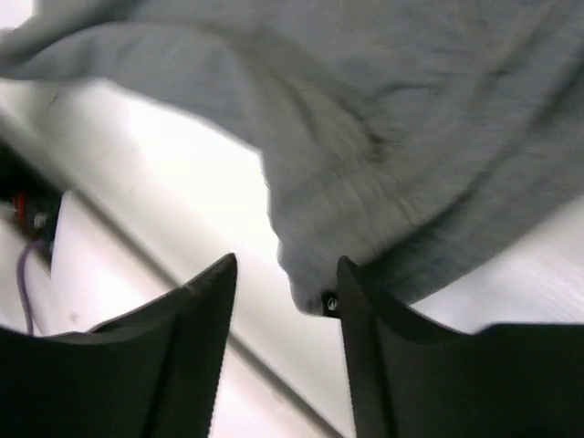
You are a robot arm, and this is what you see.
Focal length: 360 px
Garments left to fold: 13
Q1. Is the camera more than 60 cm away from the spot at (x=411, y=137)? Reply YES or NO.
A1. NO

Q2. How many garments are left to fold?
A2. There are 13 garments left to fold.

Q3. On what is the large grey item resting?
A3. A white, flat surface

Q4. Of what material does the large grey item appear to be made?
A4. Fabric

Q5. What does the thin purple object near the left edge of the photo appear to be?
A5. A cable

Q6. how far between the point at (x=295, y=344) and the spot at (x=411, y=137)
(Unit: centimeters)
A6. 18.7

